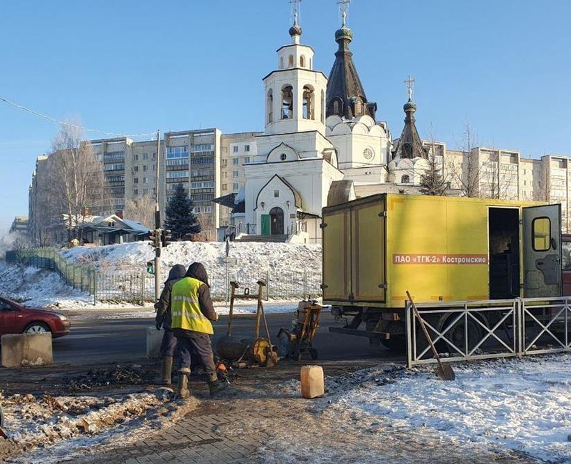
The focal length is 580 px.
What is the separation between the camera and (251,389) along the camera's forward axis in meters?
8.43

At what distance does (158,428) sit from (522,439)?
373 centimetres

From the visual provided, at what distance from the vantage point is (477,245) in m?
11.8

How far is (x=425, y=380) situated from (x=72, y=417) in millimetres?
4860

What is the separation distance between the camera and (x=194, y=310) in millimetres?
7815

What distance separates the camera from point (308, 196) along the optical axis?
52985 millimetres

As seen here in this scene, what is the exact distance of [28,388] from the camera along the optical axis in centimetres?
869

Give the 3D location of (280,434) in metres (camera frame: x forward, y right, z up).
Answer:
(6.05, -0.05, -2.12)

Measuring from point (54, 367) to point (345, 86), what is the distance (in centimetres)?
6152

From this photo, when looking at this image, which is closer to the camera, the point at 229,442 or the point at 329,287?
the point at 229,442

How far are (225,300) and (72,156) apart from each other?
113 feet

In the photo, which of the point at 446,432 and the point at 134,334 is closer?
the point at 446,432

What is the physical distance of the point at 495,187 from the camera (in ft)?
169

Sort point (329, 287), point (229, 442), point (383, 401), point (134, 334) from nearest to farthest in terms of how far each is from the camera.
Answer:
1. point (229, 442)
2. point (383, 401)
3. point (329, 287)
4. point (134, 334)

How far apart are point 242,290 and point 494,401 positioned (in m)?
28.4

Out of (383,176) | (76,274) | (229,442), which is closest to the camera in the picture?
(229,442)

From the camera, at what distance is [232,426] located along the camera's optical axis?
6.41m

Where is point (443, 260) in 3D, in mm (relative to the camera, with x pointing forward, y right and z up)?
(11420, 3081, -552)

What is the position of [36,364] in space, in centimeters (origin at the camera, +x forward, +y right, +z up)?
(1088, -476, -254)

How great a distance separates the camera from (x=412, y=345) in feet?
33.7

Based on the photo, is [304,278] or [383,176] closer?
[304,278]

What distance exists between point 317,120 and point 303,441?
2021 inches

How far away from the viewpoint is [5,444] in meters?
5.34
